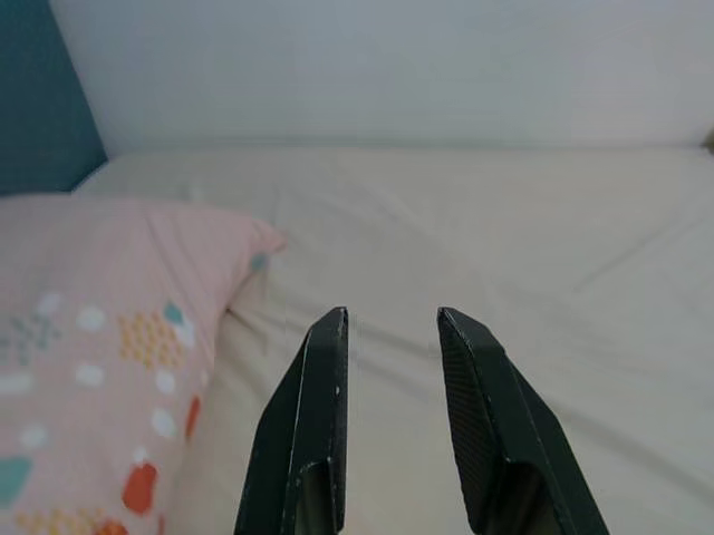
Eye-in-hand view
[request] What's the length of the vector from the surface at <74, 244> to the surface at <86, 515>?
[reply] About 26.6 cm apart.
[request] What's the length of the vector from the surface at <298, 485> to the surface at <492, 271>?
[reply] About 57.5 cm apart.
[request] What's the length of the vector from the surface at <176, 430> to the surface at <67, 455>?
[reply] About 8.0 cm apart.
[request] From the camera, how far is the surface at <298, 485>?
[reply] Somewhere near 6.4 cm.
